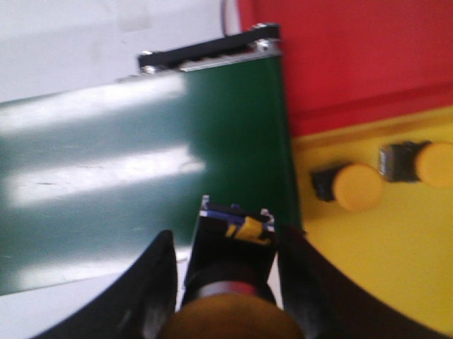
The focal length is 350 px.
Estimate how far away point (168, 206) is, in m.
0.275
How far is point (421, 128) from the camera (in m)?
0.348
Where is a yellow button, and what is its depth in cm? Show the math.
Location: (357, 187)
Edges: (333, 187), (383, 187)
Span in pixels = 383 − 333 = 50 px
Real span ≈ 3.9 cm
Depth = focal length × real span ÷ span in pixels = 350 × 3.9 ÷ 50 = 27.3 cm
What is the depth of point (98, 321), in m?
0.066
